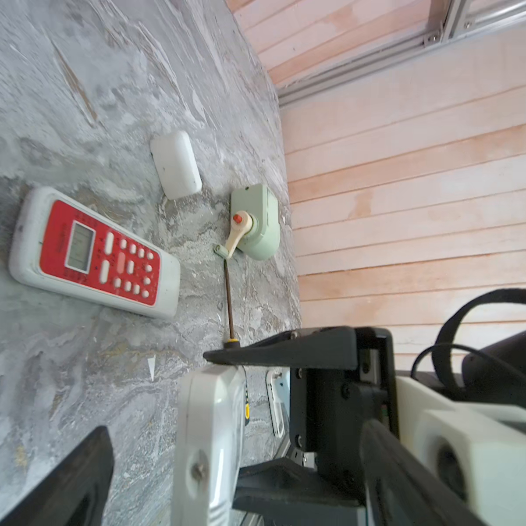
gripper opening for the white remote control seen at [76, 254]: 0.05 meters
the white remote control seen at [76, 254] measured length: 0.13 meters
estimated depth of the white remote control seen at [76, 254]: 0.18 meters
